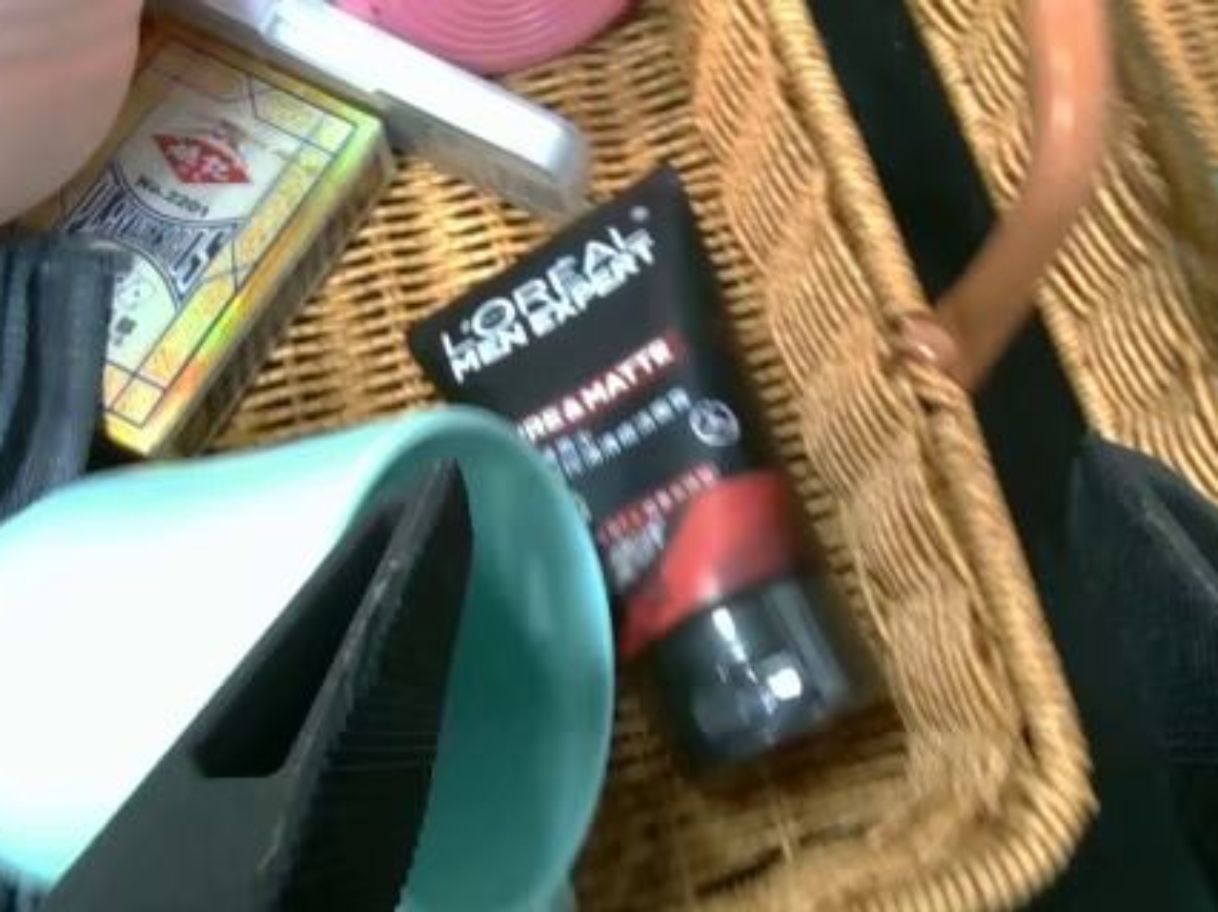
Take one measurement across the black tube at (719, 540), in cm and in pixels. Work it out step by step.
Physical span ≈ 12.1 cm
Endpoints: (536, 250), (832, 719)
Span in pixels = sqrt((832 - 536)^2 + (719 - 250)^2) = 555 px
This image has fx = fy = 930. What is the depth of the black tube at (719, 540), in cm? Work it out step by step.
Distance = focal length * physical span / span in pixels = 930 * 12.1 / 555 = 20.3 cm
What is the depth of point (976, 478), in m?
0.166
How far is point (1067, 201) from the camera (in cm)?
14.4
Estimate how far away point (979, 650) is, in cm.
17.0
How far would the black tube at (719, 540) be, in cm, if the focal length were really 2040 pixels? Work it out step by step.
Distance = focal length * physical span / span in pixels = 2040 * 12.1 / 555 = 44.5 cm
